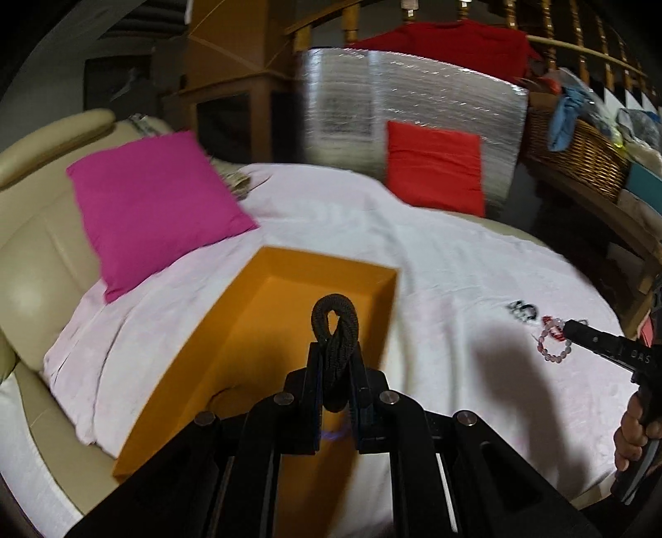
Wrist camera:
Q1. What's the distance from my viewpoint to the spot at pixel (x=209, y=316)? A rough figure will do.
A1. Maybe 27 cm.

Q2. Can you tell me whether the spot at pixel (x=472, y=315) or the spot at pixel (x=397, y=362) is closer to the camera?
A2. The spot at pixel (x=397, y=362), by the look of it.

Q3. Estimate how far from the lens the spot at pixel (x=334, y=190) is. A rough figure will do.
A3. Maybe 67 cm.

